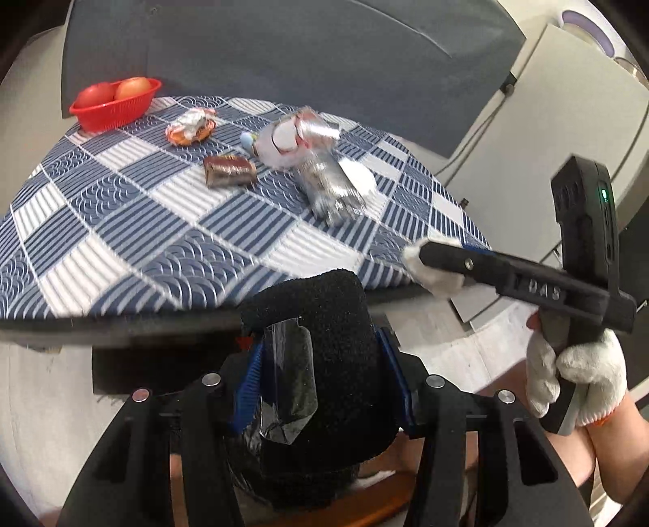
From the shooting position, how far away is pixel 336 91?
1.565 ft

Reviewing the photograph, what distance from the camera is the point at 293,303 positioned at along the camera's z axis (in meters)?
0.112

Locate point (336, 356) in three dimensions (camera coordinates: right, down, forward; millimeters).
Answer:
(4, 34, 98)

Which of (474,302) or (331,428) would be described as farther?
(474,302)

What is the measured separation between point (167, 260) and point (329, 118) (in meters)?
0.512

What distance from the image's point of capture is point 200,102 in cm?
37.3

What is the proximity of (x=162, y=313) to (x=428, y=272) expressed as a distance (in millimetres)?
192

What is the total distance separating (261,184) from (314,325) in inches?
8.64

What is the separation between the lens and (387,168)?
0.445 meters

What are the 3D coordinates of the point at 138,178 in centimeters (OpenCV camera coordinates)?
(-21.1, -10.4, 21.0)

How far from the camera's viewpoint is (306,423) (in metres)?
0.083

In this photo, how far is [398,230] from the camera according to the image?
1.026 ft

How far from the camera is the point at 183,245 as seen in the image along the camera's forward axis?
187 millimetres

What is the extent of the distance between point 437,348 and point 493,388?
520mm

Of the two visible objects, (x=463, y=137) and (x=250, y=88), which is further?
(x=463, y=137)

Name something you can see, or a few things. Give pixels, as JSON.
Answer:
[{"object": "white knit glove", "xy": [576, 373]}]

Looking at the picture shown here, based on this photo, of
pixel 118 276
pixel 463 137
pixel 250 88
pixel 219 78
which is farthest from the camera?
pixel 463 137

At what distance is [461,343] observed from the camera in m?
0.811
